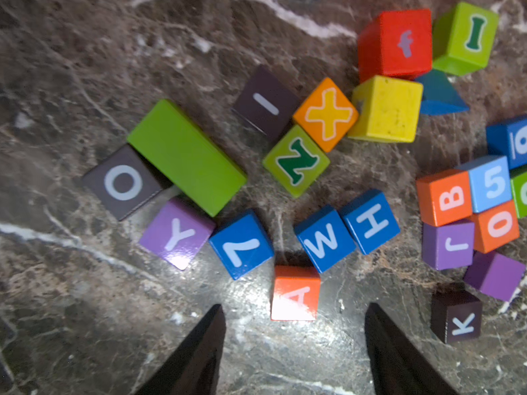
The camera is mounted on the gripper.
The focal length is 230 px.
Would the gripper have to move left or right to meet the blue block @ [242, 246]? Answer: The blue block @ [242, 246] lies to the gripper's left.
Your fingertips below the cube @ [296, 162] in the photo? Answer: Yes.
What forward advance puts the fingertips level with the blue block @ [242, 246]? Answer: Looking down the gripper's axis, the fingertips are behind the blue block @ [242, 246] by 44 millimetres.
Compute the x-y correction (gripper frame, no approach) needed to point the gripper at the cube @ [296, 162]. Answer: To center the cube @ [296, 162] on the tool axis, the gripper moves 1 millimetre to the right and 42 millimetres up.
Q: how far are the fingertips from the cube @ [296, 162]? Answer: Measured from the fingertips, the cube @ [296, 162] is 72 millimetres away.
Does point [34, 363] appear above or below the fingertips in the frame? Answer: Point [34, 363] appears below the fingertips in the frame.
